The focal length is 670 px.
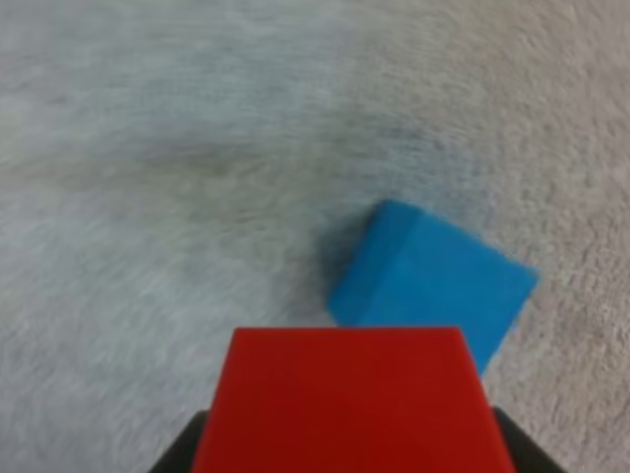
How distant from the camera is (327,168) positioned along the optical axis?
214 mm

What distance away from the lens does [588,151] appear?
0.227 meters

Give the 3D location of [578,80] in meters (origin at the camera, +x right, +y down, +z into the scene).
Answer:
(0.086, -0.051, 0.222)

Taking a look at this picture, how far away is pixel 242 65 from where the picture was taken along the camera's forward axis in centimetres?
20.3

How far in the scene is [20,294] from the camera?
0.678ft

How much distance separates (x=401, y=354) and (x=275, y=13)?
0.134 meters

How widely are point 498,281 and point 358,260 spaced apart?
0.046m

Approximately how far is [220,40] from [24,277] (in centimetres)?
9.4

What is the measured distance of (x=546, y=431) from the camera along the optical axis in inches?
9.75

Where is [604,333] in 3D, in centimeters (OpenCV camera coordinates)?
(10.4, 3.5, 24.3)

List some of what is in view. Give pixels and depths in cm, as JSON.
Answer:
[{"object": "blue cube", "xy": [432, 282], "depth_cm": 18.4}, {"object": "red cube", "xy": [355, 411], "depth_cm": 8.7}]

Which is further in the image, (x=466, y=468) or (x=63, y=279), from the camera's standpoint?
(x=63, y=279)

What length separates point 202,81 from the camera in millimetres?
202

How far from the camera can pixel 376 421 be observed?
85 millimetres

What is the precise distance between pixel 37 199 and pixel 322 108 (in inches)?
3.57

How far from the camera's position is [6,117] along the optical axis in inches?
7.70

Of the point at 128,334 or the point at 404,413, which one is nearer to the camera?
the point at 404,413
